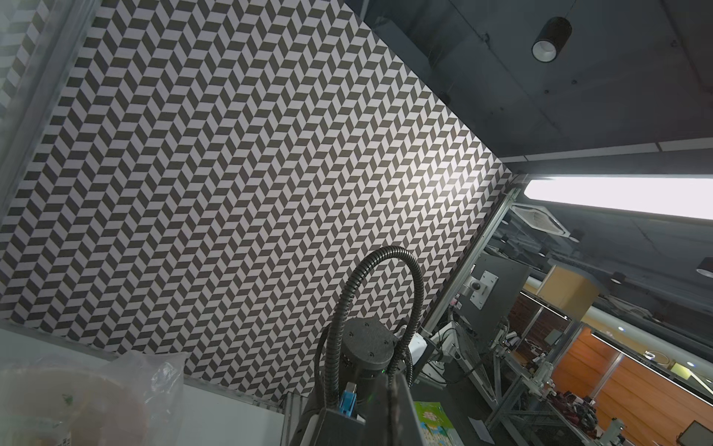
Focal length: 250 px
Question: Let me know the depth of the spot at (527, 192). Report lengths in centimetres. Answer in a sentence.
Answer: The range from the camera to the spot at (527, 192) is 69.3 centimetres.

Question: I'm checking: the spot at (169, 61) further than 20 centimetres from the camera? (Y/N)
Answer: Y

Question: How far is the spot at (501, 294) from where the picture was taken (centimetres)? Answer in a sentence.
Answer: In this image, the depth of the spot at (501, 294) is roughly 66.6 centimetres.

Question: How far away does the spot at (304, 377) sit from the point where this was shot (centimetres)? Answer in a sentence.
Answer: Seen from the camera, the spot at (304, 377) lies at a depth of 73.9 centimetres.

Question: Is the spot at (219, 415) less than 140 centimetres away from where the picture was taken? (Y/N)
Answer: Y

